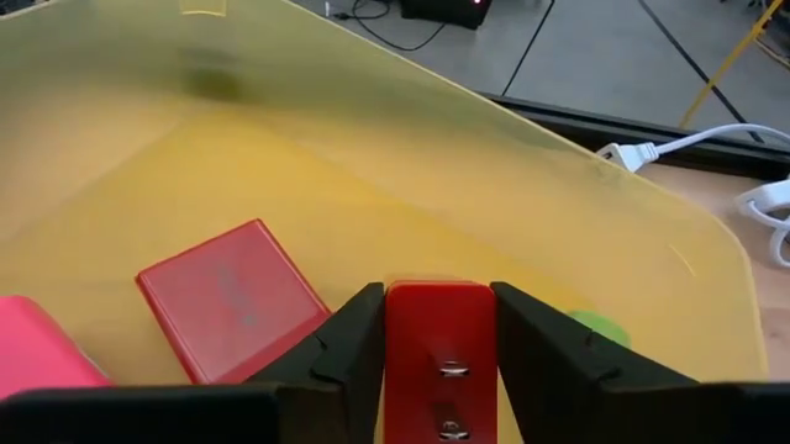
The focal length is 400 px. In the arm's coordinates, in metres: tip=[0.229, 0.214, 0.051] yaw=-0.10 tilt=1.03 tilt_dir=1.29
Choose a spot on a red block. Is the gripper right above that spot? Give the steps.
Red block: at (441, 359)
Where the gripper would land: (435, 295)
Error right in the picture ≈ -0.002 m
Error up in the picture ≈ -0.019 m
Picture right, in the arm's axes = (cos(yaw), sin(yaw)) = (cos(-0.10), sin(-0.10)) = (0.995, -0.100)
Picture up, in the arm's axes = (-sin(yaw), cos(yaw)) = (0.100, 0.995)
Move = error right × picture right + error up × picture up = -0.002 × (0.995, -0.100) + (-0.019) × (0.100, 0.995) = (-0.004, -0.019) m
New position = tip + move = (0.229, 0.214) + (-0.004, -0.019) = (0.225, 0.195) m
Distance to move = √((-0.004)² + (-0.019)²) = 0.019 m
Lined up (within 0.02 m)? 0.019 < 0.02, so yes
